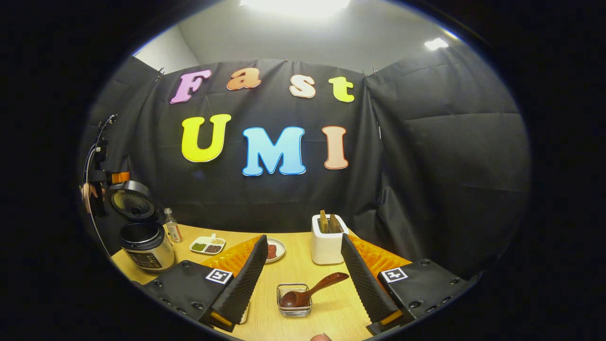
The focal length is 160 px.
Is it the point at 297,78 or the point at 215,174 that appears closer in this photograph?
the point at 215,174

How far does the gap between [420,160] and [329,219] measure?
0.60 m

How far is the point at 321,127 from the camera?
925mm

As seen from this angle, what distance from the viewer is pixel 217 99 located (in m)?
0.75

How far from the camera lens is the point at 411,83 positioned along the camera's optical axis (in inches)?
22.93

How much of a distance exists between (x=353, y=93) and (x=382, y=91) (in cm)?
24.6

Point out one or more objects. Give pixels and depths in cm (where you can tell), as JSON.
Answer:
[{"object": "small wire basket", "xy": [295, 311]}, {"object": "small plate", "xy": [275, 249], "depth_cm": 55.3}, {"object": "wooden table", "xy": [303, 269], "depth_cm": 43.1}, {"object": "rice cooker", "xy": [144, 244]}, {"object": "white chopstick holder", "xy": [326, 246], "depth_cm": 43.5}, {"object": "wooden spoon", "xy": [307, 292]}]

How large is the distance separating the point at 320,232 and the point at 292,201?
1.451 feet

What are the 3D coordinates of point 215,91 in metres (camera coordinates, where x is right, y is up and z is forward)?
(-0.602, 0.634, 0.742)

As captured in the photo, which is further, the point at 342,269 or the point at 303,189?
the point at 303,189

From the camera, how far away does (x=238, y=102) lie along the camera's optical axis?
2.579 feet

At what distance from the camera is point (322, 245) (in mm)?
437

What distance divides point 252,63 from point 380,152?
1.22m

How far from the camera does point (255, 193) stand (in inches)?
32.58

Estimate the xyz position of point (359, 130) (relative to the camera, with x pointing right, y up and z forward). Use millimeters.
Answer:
(393, 344, 988)

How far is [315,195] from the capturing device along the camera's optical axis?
0.92 m

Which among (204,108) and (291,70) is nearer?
(204,108)

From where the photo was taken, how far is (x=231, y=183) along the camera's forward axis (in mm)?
790
